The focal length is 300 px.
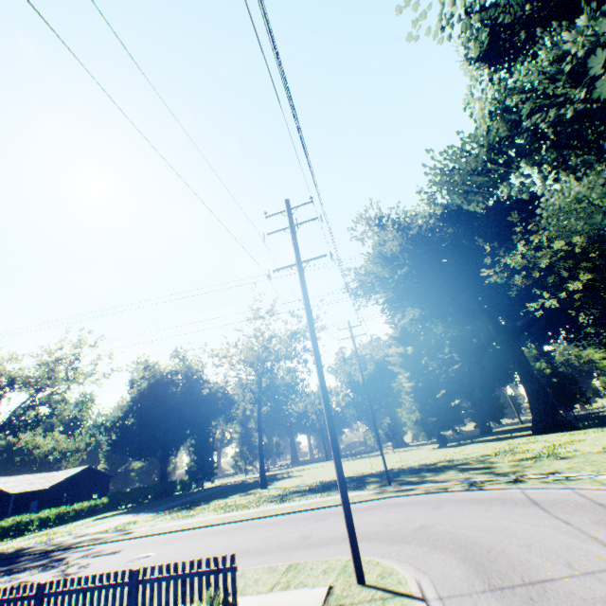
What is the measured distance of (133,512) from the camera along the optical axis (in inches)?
1384

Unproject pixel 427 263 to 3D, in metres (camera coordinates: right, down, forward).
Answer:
(15.63, -4.93, 38.03)

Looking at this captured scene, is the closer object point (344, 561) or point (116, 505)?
point (344, 561)

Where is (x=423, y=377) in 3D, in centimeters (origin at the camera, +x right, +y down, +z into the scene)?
(2086, 1284, 5234)

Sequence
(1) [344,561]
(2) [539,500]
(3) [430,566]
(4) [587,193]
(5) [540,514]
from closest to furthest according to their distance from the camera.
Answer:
1. (3) [430,566]
2. (1) [344,561]
3. (5) [540,514]
4. (2) [539,500]
5. (4) [587,193]

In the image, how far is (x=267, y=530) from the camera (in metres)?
14.2

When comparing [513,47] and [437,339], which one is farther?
[437,339]

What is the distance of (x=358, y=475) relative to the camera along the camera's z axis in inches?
1172

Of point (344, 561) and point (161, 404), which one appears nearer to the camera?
point (344, 561)

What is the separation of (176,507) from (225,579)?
32.9 m

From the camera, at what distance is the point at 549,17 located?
516 inches

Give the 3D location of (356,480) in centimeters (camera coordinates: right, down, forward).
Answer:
(460, 1525, 2603)

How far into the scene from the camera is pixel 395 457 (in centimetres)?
4366

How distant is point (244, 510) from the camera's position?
20.7 m

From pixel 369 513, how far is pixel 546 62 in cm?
2121

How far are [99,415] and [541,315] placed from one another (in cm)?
6625

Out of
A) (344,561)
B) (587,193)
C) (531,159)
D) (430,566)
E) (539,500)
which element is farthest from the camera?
(587,193)

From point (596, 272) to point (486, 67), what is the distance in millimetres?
16523

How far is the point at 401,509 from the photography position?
13.3m

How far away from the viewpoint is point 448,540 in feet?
29.0

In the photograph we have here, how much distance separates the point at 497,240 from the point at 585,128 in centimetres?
2373

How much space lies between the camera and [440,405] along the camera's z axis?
47.4 meters

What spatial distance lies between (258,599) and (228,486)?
49796 millimetres
